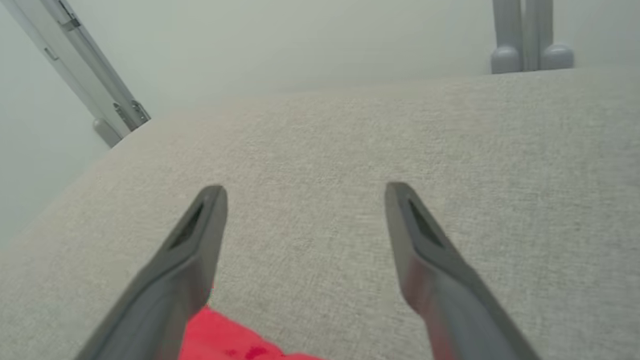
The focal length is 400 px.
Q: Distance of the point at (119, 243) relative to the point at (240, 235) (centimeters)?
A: 13.2 cm
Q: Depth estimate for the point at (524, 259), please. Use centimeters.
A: 21.4 cm
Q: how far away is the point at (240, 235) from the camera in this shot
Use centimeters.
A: 30.0 cm
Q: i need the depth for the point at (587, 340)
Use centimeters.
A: 17.7 cm
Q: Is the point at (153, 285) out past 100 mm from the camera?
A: no
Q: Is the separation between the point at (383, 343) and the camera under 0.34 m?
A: yes
